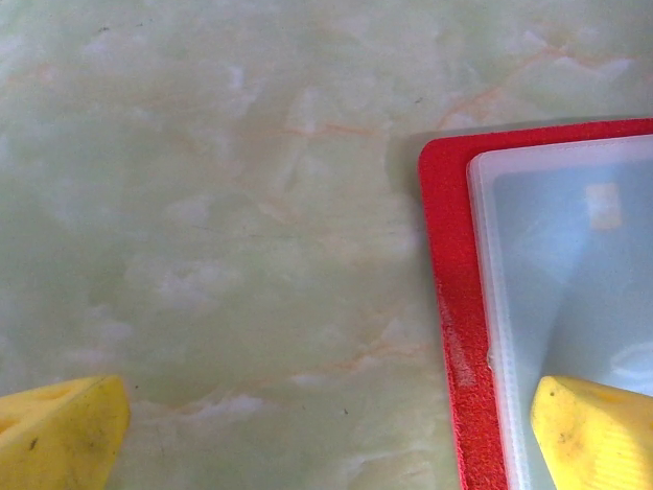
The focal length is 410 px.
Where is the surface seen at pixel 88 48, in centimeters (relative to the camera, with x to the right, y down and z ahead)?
(-6.1, -5.0, 10.4)

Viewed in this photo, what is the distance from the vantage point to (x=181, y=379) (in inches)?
3.81

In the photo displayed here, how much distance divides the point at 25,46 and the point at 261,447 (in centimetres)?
11.6

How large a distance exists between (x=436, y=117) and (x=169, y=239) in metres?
0.07

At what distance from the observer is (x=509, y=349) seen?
100 millimetres

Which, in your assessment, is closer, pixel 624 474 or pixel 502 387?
pixel 624 474

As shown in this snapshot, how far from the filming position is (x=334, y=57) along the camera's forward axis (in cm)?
10.8

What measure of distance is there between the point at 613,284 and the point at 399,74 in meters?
0.08

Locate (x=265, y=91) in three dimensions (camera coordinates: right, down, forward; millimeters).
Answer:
(-16, -40, 106)

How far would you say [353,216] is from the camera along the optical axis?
0.339ft

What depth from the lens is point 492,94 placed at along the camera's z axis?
109 mm

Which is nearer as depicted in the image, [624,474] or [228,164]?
[624,474]

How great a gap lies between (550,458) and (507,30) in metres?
0.11

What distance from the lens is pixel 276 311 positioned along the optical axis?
10.0 cm

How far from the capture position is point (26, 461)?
0.06 metres

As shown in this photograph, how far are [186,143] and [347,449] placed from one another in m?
0.09

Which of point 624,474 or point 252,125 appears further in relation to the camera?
point 252,125

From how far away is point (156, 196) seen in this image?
10.1 centimetres

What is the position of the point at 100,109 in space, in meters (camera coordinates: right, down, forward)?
(-0.057, -0.034, 0.102)

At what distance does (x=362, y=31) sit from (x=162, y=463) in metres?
0.12

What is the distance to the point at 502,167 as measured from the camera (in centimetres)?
10.5
